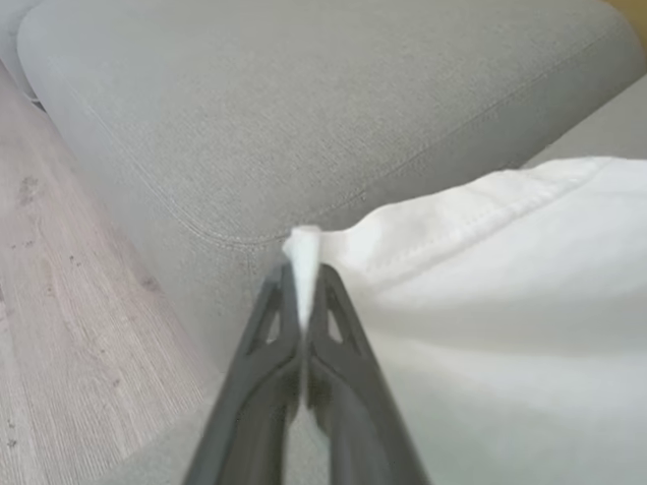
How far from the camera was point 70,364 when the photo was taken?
768mm

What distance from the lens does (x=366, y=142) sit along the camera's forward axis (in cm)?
42.8

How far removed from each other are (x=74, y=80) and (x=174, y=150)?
1.135 feet

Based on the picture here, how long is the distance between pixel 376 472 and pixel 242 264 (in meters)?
0.34

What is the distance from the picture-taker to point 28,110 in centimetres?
154.9

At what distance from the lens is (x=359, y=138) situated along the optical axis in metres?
0.43

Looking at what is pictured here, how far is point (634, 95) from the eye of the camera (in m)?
0.39

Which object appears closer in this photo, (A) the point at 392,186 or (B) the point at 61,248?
(A) the point at 392,186

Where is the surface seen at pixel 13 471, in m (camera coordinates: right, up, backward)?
(-0.424, -0.314, -0.651)

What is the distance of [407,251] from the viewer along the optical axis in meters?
0.18

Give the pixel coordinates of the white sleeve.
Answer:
[545, 310]

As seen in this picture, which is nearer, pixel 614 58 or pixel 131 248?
pixel 614 58

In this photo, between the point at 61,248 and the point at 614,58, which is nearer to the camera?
the point at 614,58

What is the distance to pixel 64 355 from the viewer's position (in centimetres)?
78.3

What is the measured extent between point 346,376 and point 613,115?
384 millimetres

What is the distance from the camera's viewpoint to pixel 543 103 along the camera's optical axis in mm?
479

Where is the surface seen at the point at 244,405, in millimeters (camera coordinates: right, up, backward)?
(-11, -23, -71)

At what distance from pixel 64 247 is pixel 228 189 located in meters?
0.73
